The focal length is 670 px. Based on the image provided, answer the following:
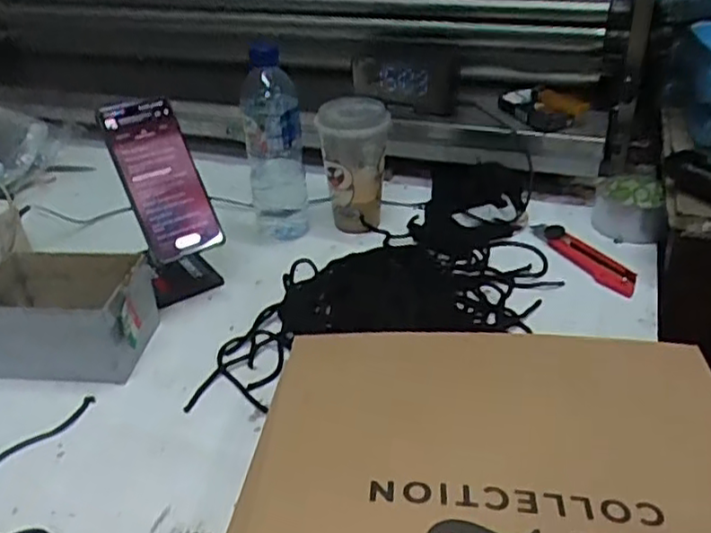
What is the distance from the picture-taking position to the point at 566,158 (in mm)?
837

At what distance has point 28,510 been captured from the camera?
497 millimetres

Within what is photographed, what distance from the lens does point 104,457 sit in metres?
0.540

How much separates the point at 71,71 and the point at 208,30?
0.345 m

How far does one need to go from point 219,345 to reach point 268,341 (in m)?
0.050

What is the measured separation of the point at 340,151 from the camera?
79.4 centimetres

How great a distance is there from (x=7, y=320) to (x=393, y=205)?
1.544 feet

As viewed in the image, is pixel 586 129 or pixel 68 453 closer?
pixel 68 453

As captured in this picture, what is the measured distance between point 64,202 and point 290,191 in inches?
14.35

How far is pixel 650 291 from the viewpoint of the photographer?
68.9 cm

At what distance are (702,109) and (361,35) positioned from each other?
0.478 metres

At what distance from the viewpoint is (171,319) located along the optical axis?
68.7 cm

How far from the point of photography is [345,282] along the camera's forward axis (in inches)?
27.68

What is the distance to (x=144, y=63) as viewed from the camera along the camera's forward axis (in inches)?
43.95

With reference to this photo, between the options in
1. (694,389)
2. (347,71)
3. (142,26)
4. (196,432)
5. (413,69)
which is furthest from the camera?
(142,26)

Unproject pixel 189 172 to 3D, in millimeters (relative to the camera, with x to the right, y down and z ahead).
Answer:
(-169, -95, 685)

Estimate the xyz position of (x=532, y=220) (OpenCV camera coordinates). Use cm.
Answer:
(21.3, -5.5, 80.7)

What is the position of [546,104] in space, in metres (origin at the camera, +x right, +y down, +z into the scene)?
(0.243, -0.206, 0.856)

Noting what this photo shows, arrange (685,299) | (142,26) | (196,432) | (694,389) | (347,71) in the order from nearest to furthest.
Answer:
(694,389), (196,432), (685,299), (347,71), (142,26)

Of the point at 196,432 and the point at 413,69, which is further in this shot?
the point at 413,69

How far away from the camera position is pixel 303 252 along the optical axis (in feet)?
2.537

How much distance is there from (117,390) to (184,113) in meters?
0.561

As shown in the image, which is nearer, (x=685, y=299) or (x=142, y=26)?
(x=685, y=299)
